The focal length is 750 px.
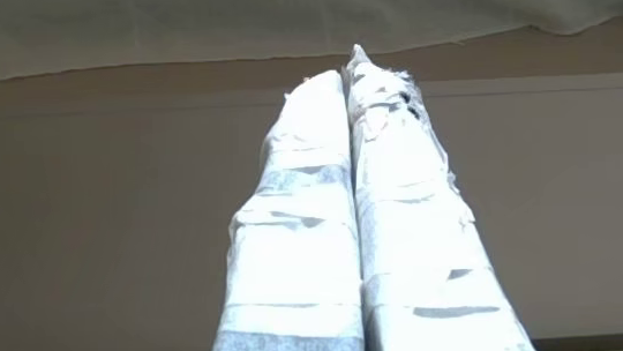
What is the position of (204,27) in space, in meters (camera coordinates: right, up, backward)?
(-0.086, 0.119, -0.586)

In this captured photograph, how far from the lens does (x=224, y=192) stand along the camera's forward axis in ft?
2.065

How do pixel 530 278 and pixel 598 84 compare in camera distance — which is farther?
pixel 530 278

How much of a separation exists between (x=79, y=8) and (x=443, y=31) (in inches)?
11.45

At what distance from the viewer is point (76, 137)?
22.55 inches

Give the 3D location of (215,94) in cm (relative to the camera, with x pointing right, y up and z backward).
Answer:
(-7.4, 6.2, -55.7)

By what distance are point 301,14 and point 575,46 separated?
22.0 cm

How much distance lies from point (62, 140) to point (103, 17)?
102 millimetres

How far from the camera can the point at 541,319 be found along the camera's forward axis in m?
0.792

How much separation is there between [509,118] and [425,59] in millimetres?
83

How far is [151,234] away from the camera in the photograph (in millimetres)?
657

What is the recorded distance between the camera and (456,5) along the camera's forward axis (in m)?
0.594

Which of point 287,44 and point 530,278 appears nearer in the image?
point 287,44

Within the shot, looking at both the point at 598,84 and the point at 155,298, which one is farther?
the point at 155,298

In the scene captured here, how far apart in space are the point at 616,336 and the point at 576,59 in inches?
15.00

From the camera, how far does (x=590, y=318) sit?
79.7 centimetres

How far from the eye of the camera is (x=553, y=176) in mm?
646

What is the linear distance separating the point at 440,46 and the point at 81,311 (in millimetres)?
424

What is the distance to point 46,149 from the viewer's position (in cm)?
57.9

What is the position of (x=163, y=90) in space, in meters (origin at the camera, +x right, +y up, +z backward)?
(-0.113, 0.065, -0.557)

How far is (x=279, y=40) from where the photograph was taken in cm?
58.7
